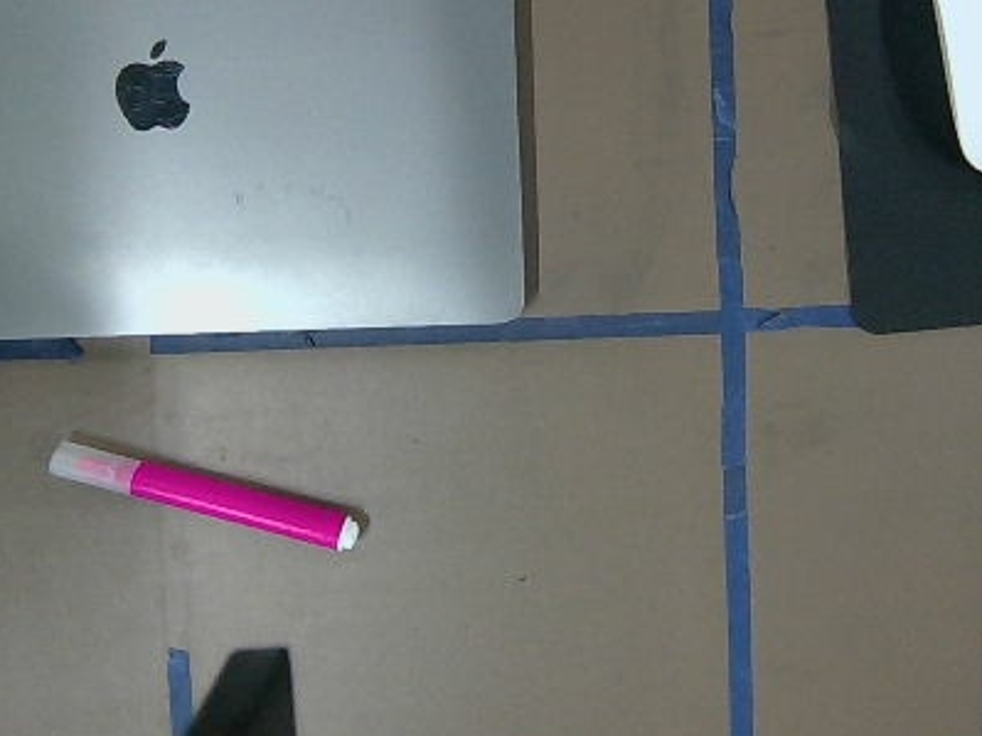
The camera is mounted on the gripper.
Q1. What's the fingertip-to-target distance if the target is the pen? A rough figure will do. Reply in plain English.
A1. The gap from the gripper tips to the pen is around 38 centimetres.

